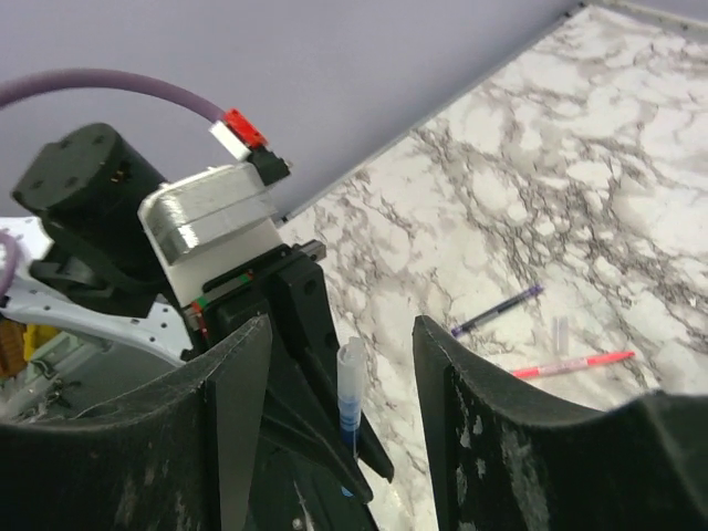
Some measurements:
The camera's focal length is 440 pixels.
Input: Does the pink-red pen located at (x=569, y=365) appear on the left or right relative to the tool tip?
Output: Right
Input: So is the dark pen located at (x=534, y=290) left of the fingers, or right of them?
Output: Right
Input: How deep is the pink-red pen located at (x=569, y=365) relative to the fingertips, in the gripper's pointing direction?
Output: 13.0 cm
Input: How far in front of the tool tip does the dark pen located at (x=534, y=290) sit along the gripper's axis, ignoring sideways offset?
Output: 22.5 cm
